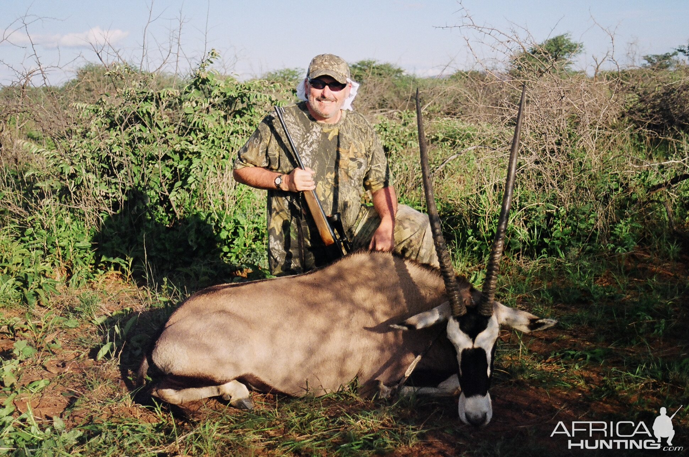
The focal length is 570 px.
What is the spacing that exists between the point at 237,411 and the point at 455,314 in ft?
4.76

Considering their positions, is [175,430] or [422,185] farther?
[422,185]

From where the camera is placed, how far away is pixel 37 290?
535 cm

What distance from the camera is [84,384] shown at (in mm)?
3984

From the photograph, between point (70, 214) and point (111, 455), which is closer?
point (111, 455)

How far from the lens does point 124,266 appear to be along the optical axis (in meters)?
5.95

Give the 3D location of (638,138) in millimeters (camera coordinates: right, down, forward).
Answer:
(4732, -1449, 9234)

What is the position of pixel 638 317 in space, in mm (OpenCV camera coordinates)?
(2292, 699, 4473)

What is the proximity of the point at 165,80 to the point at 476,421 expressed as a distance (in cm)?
756

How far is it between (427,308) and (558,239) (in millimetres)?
2596

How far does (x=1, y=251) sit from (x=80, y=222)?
32.7 inches

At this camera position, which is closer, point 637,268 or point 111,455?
point 111,455

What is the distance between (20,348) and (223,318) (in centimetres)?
190

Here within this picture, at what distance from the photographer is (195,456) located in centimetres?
307

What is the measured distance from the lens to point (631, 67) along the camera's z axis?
8719 mm

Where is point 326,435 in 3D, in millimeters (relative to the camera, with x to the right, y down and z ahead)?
(-101, 1167, 3229)

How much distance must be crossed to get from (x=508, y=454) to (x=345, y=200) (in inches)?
95.9

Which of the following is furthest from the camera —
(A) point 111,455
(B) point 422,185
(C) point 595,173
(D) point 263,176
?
(B) point 422,185

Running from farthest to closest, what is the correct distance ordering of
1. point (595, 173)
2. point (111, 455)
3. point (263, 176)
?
point (595, 173) > point (263, 176) > point (111, 455)

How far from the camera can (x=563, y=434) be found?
123 inches

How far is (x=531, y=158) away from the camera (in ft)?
20.1

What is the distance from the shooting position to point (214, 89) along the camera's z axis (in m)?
6.66

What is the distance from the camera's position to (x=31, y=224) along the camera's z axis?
6137 mm
